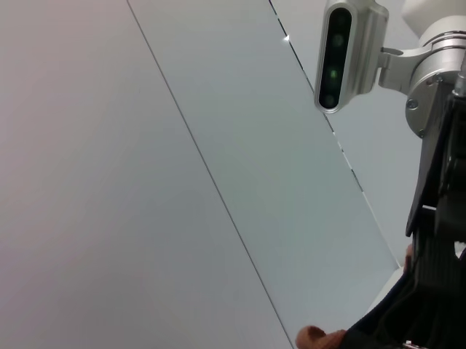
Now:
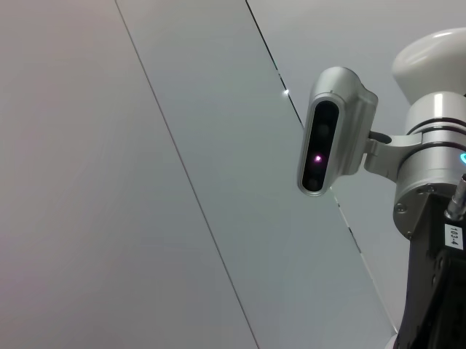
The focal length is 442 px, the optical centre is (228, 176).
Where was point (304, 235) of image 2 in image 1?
[309, 182]
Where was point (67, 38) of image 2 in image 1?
out of view
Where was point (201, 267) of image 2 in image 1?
[209, 216]
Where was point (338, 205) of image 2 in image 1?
[342, 150]
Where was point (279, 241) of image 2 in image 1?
[285, 189]
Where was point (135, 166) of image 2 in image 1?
[137, 118]
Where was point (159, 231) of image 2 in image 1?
[166, 182]
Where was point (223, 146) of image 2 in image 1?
[225, 95]
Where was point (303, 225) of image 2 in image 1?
[308, 172]
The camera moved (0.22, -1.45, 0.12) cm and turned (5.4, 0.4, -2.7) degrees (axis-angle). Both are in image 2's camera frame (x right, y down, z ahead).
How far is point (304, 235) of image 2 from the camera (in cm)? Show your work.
Match in image 1: (309, 182)
Lens distortion: small
With the camera's turn undone = (309, 182) rotated by (-5.4, -0.4, 2.7) degrees = (305, 228)
Parallax in y = 228 - 235 = -7 px, too small to triangulate
Depth: about 83.7 cm
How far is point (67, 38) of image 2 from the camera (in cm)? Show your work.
Match in image 1: out of view, so can't triangulate
Depth: about 61.0 cm
